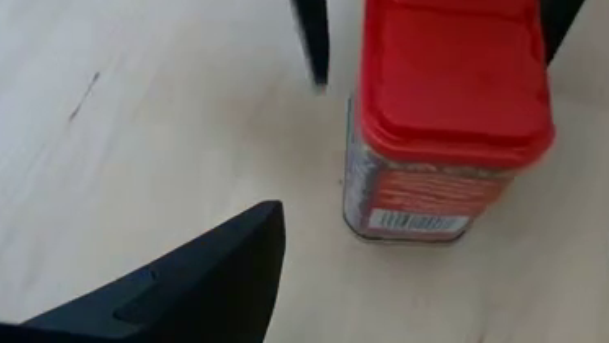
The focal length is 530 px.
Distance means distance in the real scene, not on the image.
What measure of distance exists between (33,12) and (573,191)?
0.752 feet

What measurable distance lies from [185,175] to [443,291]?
102mm

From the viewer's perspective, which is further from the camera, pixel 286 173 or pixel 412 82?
pixel 286 173

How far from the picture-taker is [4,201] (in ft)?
0.652

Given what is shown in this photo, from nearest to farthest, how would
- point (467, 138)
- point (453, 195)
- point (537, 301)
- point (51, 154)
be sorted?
point (467, 138), point (453, 195), point (537, 301), point (51, 154)

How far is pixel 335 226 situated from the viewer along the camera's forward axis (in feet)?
0.638

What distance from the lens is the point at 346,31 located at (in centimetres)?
22.6

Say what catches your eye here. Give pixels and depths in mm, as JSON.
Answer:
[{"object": "box", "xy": [446, 82], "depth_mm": 122}]

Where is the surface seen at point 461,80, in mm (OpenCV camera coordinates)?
(38, -22, 122)

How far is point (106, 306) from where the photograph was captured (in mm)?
69

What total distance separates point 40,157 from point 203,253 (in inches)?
5.70

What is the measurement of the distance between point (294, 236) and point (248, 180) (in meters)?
0.027

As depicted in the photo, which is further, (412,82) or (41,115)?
(41,115)

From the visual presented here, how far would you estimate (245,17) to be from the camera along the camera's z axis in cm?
22.8

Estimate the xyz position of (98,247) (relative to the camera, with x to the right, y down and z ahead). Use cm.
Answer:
(-6.8, 2.5, 19.3)

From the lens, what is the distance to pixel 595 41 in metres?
0.225

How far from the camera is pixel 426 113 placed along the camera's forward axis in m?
0.119

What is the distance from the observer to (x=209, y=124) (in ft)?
0.687
